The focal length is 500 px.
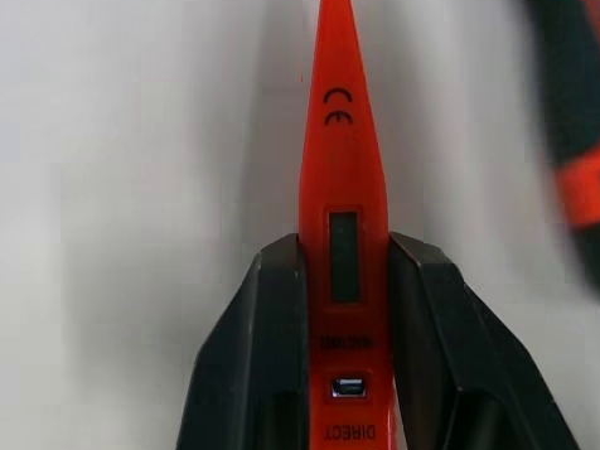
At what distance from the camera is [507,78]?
10.5cm

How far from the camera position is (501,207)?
0.327 feet

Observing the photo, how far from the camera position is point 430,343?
0.067m

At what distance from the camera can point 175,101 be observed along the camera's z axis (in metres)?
0.108

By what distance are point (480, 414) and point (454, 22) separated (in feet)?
0.273

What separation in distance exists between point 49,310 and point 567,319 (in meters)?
0.105

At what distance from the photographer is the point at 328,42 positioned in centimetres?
10.0

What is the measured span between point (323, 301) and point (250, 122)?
42mm

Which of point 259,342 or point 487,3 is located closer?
point 259,342

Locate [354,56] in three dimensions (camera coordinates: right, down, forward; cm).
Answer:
(1.1, -3.4, 9.8)

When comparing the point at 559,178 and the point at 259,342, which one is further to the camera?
the point at 559,178

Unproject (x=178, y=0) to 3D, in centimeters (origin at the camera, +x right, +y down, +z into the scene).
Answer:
(-2.8, -5.1, 11.2)

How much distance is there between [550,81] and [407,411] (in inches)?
2.96

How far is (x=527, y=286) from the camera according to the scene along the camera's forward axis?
9.6 centimetres

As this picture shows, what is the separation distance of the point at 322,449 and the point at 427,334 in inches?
1.29

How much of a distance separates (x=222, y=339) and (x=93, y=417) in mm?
47

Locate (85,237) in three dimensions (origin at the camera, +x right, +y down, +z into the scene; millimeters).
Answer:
(-46, 3, 105)

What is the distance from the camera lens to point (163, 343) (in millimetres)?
99

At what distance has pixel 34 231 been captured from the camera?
0.106 meters

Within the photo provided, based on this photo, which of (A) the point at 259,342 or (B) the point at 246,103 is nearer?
(A) the point at 259,342

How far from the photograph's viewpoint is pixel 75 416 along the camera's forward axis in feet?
0.321
